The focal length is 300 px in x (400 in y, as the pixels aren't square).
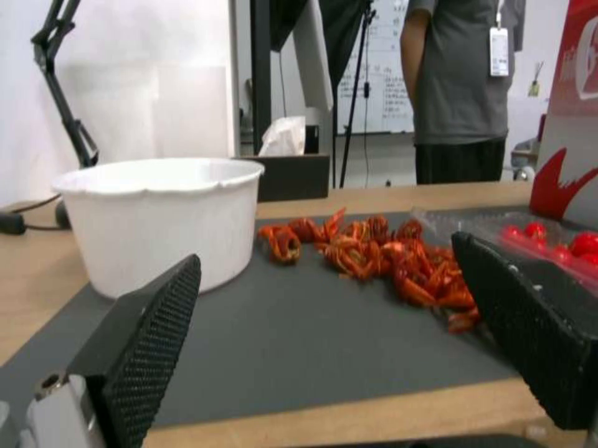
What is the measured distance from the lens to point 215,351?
9.55 inches

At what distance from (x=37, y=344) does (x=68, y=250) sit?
0.751 feet

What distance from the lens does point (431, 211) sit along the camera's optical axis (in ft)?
2.033

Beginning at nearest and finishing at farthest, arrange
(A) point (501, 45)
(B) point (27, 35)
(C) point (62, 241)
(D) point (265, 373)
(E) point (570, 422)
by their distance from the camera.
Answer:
(E) point (570, 422) → (D) point (265, 373) → (C) point (62, 241) → (B) point (27, 35) → (A) point (501, 45)

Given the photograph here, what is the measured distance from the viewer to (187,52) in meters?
0.708

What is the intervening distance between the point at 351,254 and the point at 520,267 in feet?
0.890

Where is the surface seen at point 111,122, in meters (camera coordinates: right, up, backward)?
(-0.458, 0.189, -0.720)

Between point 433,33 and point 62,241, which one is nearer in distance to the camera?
point 62,241

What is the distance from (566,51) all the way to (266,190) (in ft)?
1.960

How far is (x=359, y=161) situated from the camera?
2863 mm

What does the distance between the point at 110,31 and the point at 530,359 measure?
0.857m

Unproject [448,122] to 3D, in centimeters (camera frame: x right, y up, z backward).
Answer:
(51.4, 27.1, -105.2)

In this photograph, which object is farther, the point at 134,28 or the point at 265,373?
the point at 134,28

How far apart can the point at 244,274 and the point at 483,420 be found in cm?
25.9

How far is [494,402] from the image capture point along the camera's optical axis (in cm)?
19.5

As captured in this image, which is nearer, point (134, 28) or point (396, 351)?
point (396, 351)

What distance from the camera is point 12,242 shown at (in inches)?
18.39

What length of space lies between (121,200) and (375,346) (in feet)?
0.779

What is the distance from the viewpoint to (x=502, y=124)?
1054mm

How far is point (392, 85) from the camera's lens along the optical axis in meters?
2.691

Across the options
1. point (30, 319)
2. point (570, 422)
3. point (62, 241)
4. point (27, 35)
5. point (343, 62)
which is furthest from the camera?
point (343, 62)

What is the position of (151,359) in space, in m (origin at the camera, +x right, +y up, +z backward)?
(-0.040, -0.027, -0.081)

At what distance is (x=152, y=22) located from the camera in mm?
687
